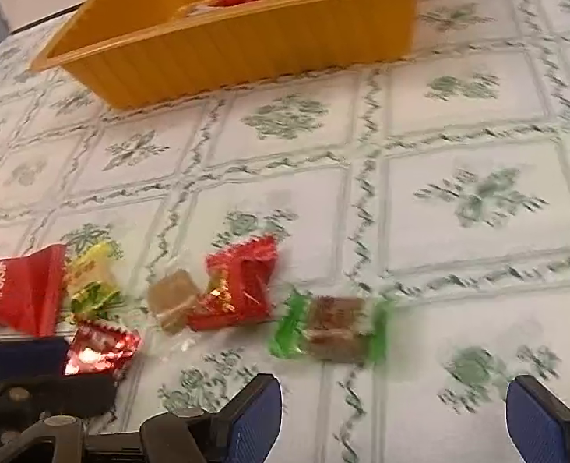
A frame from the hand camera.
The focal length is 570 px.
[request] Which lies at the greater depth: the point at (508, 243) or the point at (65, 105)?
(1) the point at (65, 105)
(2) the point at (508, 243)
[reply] 1
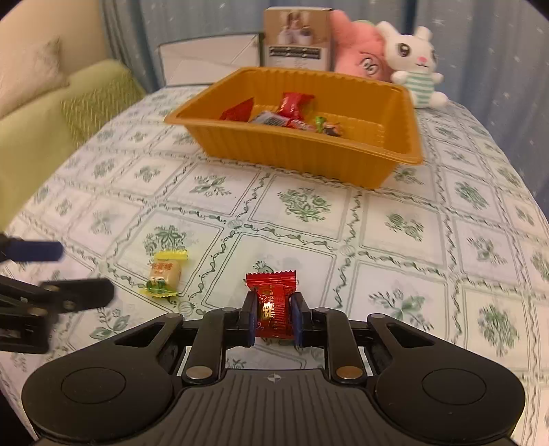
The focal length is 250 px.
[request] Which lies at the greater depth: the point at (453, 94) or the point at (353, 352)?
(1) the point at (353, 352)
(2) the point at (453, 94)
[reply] 2
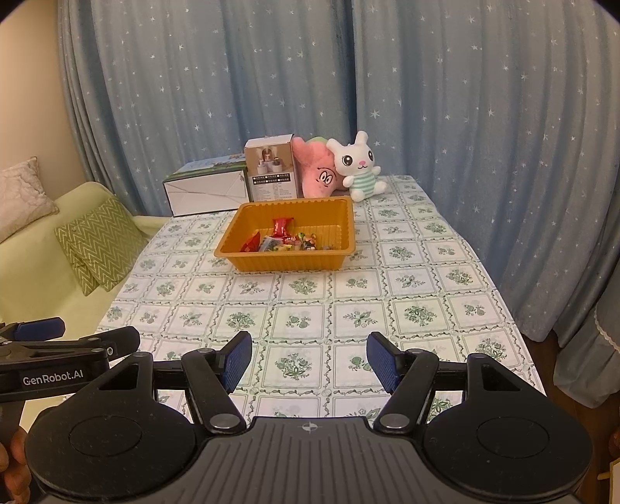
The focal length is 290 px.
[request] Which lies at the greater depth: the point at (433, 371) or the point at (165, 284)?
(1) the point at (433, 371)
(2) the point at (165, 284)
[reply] 2
